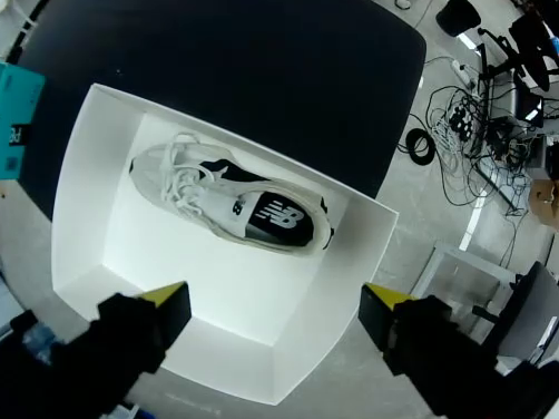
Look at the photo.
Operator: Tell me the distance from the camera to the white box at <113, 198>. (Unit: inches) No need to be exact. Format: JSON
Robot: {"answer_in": 13}
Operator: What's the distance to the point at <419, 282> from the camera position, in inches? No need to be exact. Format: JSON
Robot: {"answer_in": 47}
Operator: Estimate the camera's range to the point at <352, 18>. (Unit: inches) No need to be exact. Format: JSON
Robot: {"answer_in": 12}
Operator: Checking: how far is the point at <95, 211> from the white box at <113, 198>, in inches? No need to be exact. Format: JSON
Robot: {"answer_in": 2}
